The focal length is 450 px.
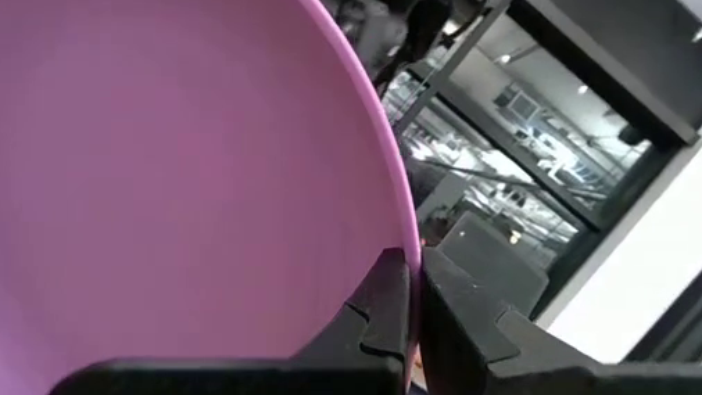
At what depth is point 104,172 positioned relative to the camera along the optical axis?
14.7cm

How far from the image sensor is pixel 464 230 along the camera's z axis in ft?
5.30

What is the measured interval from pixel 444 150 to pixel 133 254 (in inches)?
118.98

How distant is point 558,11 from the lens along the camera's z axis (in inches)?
97.65

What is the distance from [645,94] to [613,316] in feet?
4.13

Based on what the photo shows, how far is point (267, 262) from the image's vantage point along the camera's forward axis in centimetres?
14.2

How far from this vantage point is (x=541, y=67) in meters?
2.80

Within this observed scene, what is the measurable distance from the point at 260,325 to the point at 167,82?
80 millimetres

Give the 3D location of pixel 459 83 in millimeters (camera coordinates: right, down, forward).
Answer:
(714, -744, 2908)

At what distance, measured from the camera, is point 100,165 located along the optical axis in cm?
14.6

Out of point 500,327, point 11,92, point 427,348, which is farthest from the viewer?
point 11,92

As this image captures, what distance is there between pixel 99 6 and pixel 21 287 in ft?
0.33

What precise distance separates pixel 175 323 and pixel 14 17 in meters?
0.11

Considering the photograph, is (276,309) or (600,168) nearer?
(276,309)

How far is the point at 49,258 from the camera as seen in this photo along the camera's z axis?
157 millimetres

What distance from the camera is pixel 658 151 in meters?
2.60

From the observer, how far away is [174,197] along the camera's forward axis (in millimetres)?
147

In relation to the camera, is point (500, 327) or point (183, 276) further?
point (183, 276)

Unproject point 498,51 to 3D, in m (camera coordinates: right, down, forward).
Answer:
(0.949, -0.934, 2.834)

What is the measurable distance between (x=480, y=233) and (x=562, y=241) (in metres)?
1.49

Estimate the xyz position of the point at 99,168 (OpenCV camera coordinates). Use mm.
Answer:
(-82, -10, 147)

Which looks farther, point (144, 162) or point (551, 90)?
point (551, 90)

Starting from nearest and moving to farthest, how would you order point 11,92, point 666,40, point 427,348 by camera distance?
point 427,348
point 11,92
point 666,40
